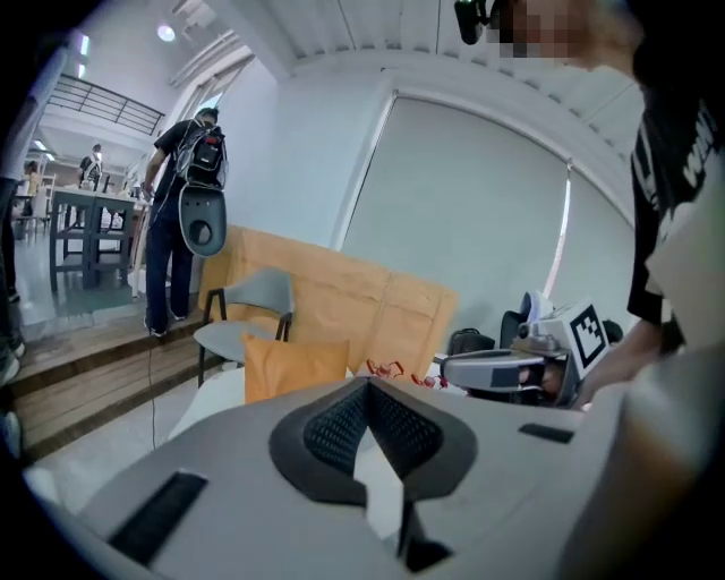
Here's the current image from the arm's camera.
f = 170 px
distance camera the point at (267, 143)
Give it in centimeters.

roughly 108.1 cm

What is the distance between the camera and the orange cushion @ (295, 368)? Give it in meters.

roughly 0.456 m

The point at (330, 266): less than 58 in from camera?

yes

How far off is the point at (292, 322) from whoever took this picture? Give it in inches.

roughly 44.1 in

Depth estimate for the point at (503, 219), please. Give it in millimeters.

roughly 1005 mm

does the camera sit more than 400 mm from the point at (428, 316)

yes

